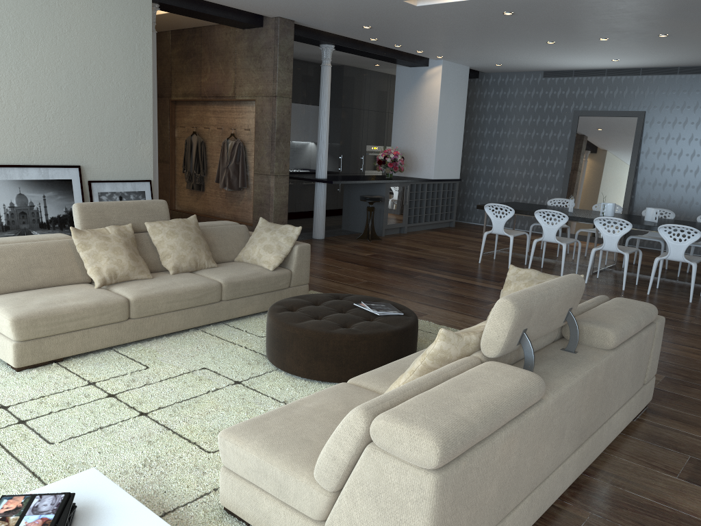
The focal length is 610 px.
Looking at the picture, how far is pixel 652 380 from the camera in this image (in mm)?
3662

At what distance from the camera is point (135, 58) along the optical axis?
6.25 metres

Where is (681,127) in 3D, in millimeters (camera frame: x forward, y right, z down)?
(9888, 5391, -2213)

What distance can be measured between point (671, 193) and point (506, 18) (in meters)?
5.02

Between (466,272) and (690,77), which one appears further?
(690,77)

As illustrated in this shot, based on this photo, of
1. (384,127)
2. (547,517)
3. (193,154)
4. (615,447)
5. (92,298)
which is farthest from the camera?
(384,127)

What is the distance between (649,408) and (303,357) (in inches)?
85.0

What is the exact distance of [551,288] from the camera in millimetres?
2632

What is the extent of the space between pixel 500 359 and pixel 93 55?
5.20 metres

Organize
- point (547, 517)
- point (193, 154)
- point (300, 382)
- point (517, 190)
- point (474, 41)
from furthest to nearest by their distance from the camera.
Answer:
point (517, 190), point (193, 154), point (474, 41), point (300, 382), point (547, 517)

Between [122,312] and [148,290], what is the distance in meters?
0.28

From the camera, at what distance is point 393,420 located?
183cm

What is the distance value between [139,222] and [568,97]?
872 cm

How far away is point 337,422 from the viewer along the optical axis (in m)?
2.46

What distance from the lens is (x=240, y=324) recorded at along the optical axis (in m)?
4.89

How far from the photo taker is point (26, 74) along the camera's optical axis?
18.0 feet

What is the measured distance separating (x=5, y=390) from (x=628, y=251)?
6439 millimetres

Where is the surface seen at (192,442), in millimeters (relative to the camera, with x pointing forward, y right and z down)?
(2987, -776, 881)

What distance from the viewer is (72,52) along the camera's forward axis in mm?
5763

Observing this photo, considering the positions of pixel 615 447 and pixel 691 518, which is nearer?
pixel 691 518

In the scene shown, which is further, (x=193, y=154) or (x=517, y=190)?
(x=517, y=190)

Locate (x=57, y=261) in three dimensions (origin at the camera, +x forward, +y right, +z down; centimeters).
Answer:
(434, -210, -1)

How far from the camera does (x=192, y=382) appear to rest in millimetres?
3701
